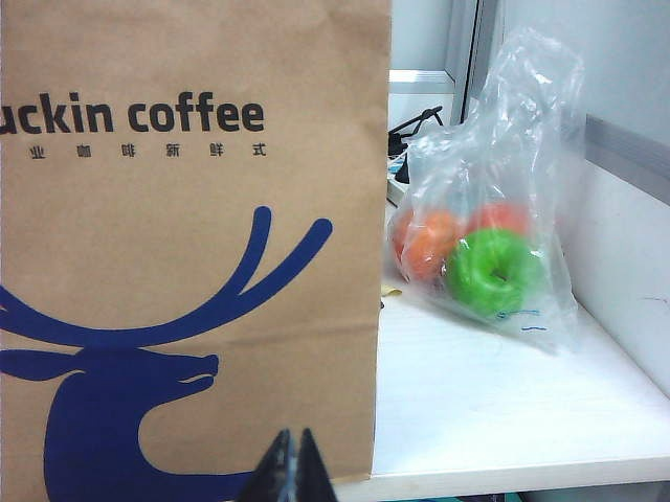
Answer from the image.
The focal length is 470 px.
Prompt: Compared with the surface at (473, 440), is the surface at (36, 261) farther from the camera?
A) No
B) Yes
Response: A) No

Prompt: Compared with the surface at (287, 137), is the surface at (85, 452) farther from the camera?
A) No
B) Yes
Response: B) Yes

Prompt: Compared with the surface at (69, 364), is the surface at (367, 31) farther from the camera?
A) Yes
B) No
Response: B) No

